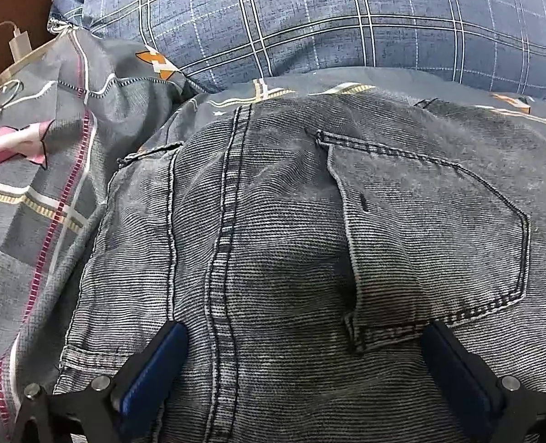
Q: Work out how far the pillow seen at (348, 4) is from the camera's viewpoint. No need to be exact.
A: 29 cm.
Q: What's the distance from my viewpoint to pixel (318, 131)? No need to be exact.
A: 15 cm.
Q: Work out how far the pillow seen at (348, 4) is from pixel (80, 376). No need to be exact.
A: 46 cm.
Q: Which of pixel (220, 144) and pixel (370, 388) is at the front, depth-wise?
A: Pixel (370, 388).
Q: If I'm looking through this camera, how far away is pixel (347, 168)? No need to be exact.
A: 13 cm.
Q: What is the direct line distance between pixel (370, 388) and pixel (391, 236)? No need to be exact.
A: 6 cm.
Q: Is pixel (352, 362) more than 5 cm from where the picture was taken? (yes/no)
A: Yes.
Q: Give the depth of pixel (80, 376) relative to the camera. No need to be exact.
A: 9 cm.
